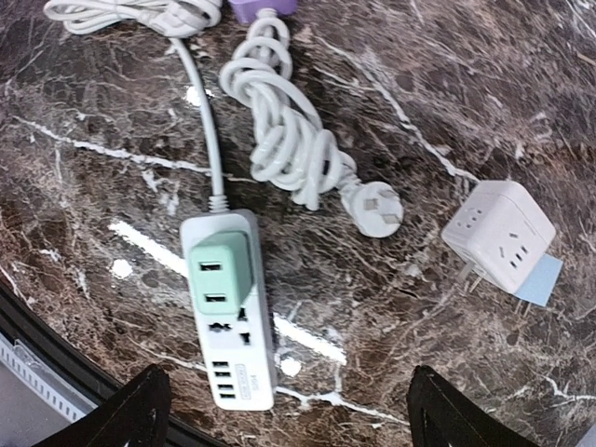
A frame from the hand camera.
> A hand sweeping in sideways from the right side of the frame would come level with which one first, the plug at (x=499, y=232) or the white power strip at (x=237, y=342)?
the plug
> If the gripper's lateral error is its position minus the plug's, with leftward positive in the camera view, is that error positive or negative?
positive
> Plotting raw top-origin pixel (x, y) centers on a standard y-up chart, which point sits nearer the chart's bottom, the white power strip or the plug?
the plug
